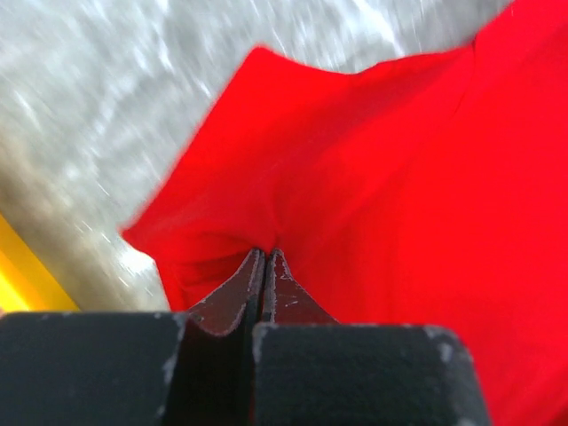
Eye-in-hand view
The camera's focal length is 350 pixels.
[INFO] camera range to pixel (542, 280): 27.2 cm
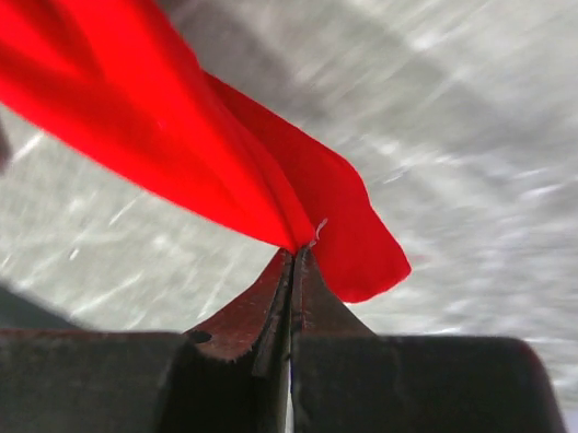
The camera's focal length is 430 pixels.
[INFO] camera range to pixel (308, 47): 24.6 cm
